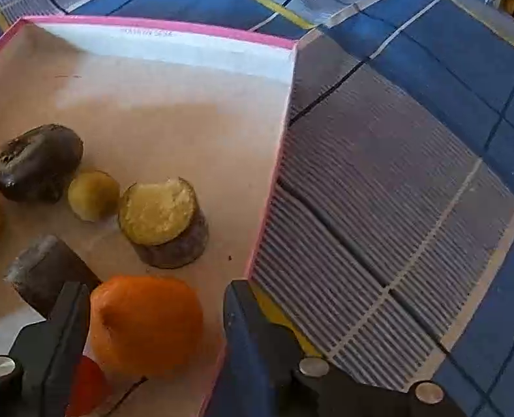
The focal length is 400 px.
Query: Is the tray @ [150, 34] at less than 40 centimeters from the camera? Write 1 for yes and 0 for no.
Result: 1
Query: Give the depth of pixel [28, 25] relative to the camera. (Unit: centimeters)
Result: 21.9 centimeters
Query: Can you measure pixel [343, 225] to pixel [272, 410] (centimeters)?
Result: 12.6 centimeters
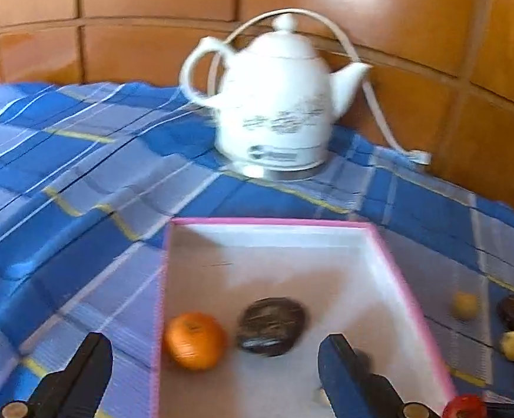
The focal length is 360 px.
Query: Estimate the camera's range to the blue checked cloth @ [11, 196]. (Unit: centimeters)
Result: 36.5 centimeters
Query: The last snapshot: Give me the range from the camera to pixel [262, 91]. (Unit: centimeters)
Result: 40.2 centimeters
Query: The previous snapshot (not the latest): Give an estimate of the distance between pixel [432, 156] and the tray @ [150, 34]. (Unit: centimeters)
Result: 17.9 centimeters
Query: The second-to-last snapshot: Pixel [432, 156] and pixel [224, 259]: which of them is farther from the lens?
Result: Pixel [432, 156]
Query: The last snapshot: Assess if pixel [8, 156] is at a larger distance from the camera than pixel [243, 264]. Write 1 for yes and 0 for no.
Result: 1
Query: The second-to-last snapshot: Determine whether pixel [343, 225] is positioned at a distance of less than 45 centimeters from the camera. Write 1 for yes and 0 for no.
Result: 1
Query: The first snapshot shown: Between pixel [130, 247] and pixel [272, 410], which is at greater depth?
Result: Pixel [130, 247]
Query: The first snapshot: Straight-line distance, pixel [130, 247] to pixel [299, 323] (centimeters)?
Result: 8.2 centimeters
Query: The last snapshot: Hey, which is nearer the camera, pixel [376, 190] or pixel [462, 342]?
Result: Pixel [462, 342]
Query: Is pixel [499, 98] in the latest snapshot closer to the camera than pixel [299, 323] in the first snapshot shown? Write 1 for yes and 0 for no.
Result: 0
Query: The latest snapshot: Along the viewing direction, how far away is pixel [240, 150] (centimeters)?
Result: 44.4 centimeters
